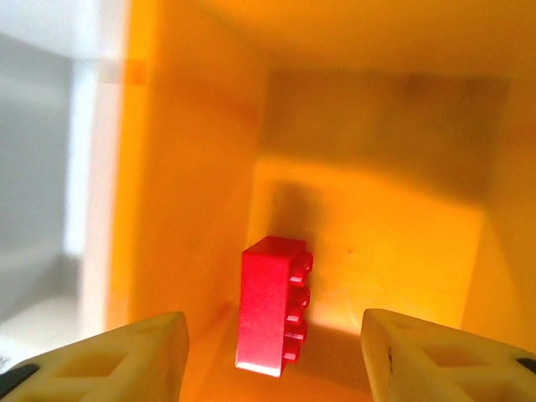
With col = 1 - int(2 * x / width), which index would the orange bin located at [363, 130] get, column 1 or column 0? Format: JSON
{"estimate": "column 0"}
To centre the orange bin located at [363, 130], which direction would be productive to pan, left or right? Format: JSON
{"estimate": "right"}
